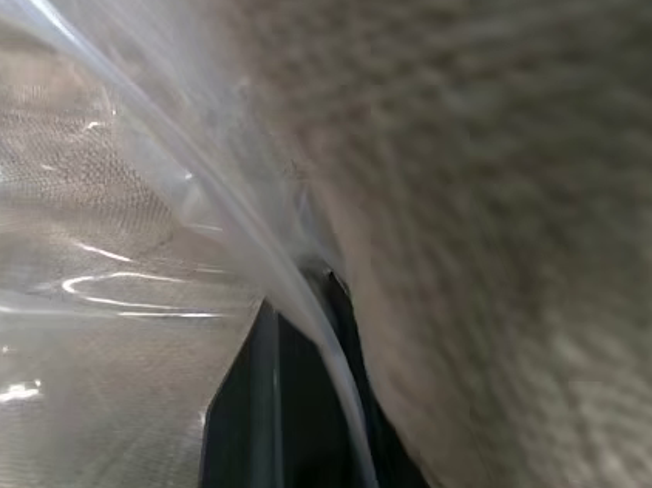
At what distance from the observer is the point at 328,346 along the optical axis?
0.252ft

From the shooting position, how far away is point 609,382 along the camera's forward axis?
2.72 inches

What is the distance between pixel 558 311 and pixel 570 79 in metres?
0.024

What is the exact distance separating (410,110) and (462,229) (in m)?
0.014

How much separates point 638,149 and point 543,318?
2.0 cm

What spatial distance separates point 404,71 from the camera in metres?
0.064

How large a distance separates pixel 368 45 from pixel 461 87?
0.42 inches

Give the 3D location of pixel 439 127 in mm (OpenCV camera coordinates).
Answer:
(11, -12, 64)

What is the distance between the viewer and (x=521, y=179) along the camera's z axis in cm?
6.4

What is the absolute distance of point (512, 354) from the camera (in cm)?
7.1

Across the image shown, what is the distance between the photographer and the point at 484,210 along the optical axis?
66 millimetres

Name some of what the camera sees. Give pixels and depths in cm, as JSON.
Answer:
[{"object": "cap", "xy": [519, 196], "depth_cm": 6.5}]

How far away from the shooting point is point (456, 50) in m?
0.062

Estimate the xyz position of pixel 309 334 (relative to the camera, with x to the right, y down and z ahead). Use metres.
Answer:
(-0.002, 0.011, 0.077)

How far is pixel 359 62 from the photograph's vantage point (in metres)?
0.067
